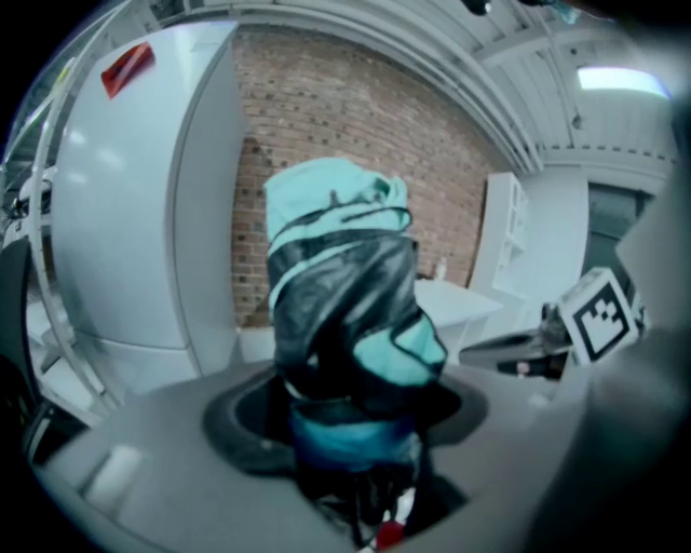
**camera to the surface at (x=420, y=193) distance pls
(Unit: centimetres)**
103

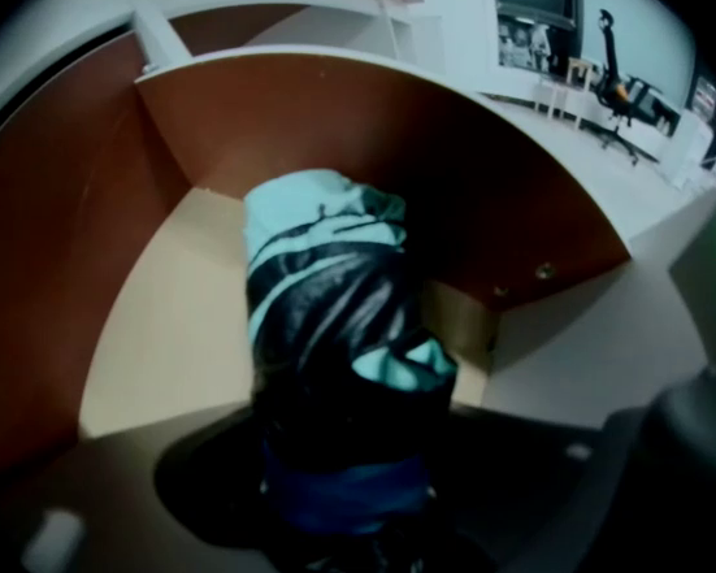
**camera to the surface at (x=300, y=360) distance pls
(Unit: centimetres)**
6

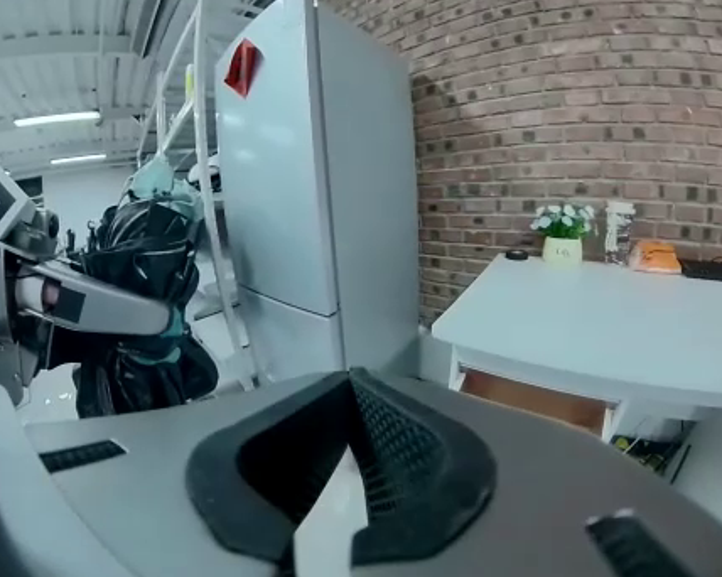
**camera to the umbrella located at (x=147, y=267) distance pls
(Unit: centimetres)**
15

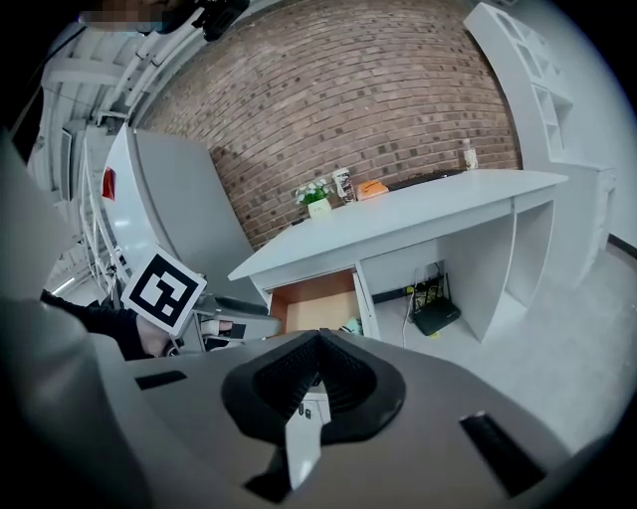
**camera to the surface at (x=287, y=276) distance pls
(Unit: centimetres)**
40

